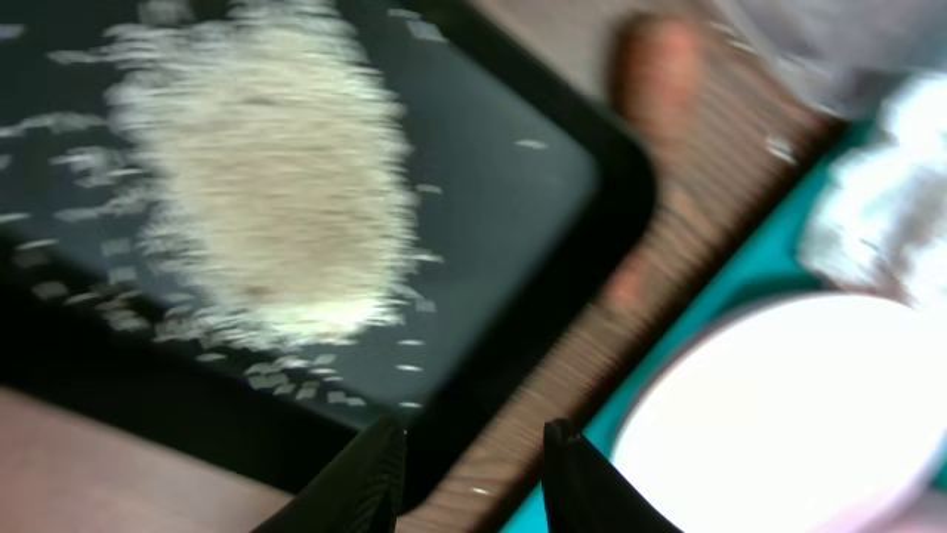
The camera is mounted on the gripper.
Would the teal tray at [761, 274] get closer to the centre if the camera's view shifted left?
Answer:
No
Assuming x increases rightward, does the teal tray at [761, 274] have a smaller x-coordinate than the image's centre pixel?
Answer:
No
